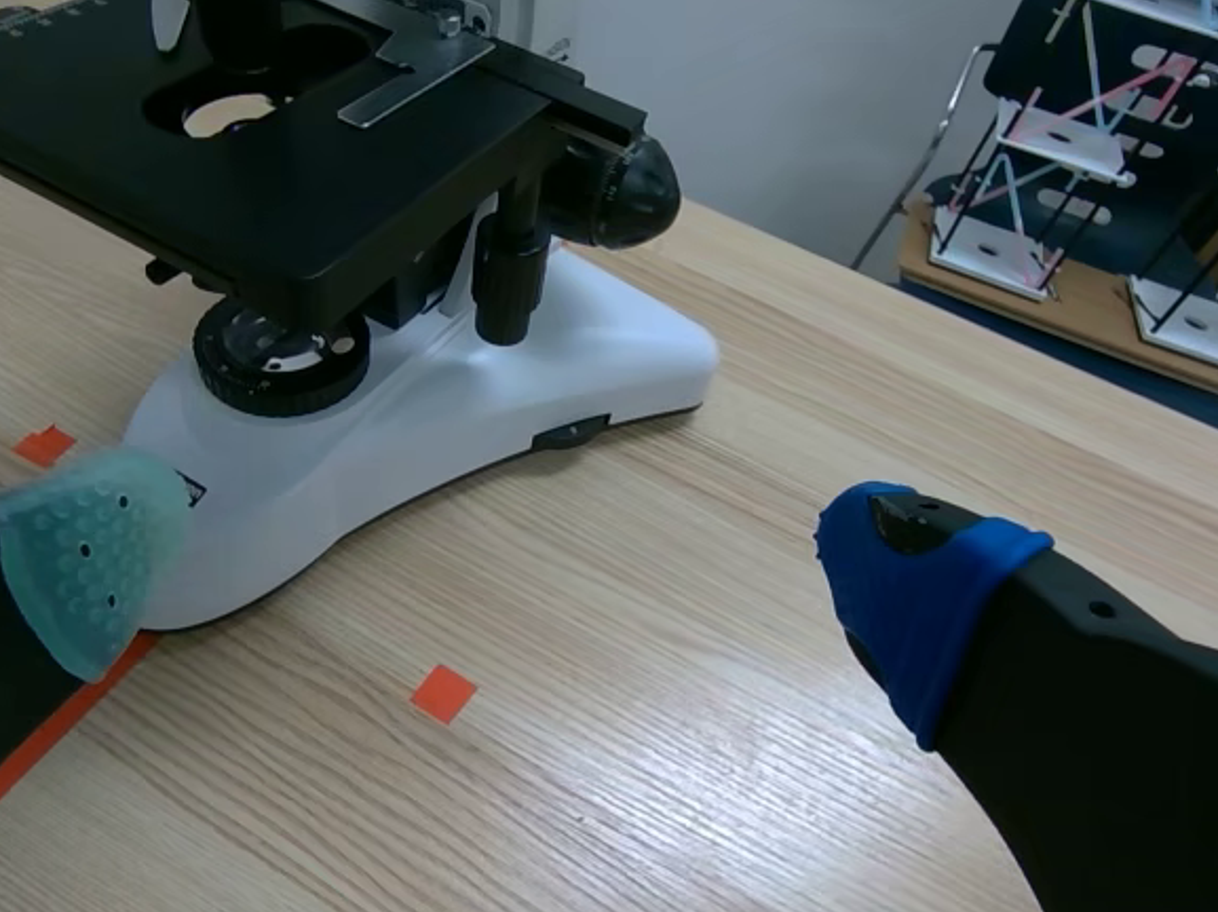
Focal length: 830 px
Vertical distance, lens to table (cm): 31
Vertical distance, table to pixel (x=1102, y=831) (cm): 24
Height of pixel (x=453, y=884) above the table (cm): 0
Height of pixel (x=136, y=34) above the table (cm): 19
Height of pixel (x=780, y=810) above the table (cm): 0
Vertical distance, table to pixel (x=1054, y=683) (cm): 25
